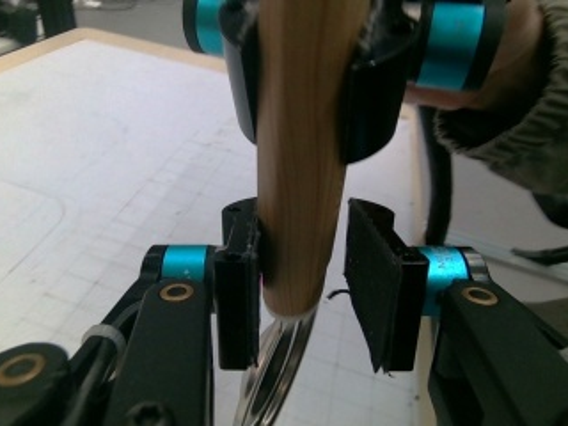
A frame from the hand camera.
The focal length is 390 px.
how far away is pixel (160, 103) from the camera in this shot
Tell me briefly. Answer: 456 millimetres or so.
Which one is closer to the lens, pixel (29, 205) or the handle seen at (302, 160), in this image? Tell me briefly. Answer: That would be the handle seen at (302, 160).
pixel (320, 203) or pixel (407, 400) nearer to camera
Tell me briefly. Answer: I'd say pixel (320, 203).
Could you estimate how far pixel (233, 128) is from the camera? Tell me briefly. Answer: Pixel (233, 128) sits about 439 millimetres away.
